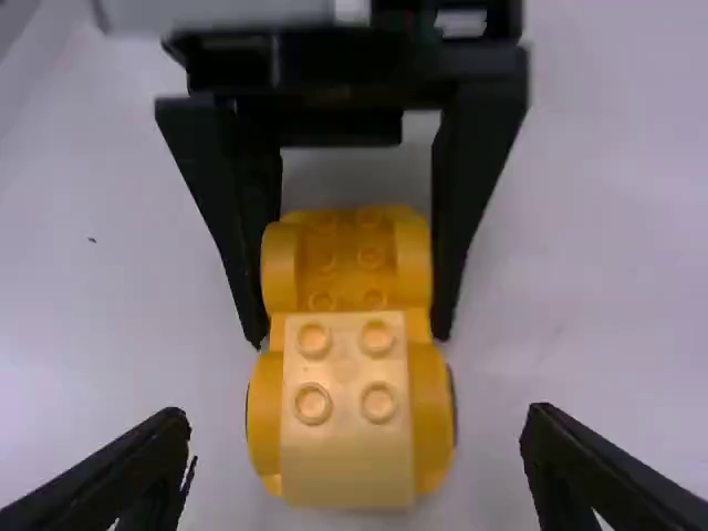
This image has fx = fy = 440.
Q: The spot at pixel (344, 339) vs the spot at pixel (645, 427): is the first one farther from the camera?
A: No
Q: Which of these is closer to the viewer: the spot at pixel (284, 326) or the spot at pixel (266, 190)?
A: The spot at pixel (284, 326)
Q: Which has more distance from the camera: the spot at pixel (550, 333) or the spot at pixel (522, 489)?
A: The spot at pixel (550, 333)
